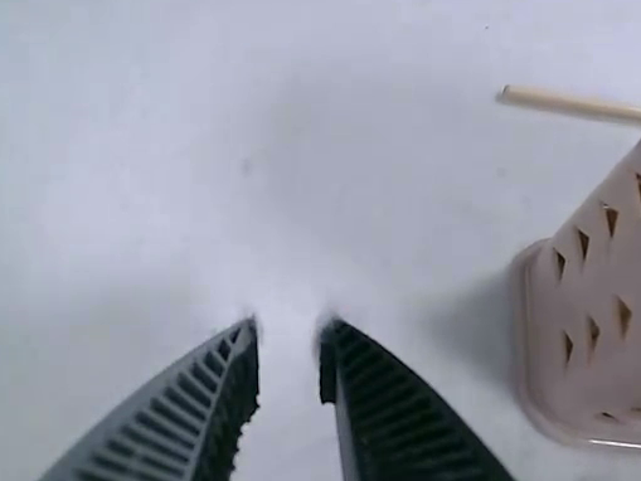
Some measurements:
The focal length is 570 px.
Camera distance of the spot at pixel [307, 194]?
About 22cm
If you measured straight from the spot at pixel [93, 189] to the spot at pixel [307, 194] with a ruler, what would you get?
About 8cm
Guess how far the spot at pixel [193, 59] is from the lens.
About 23cm
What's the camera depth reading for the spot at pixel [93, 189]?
About 21cm
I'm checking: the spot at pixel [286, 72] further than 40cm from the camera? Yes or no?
No
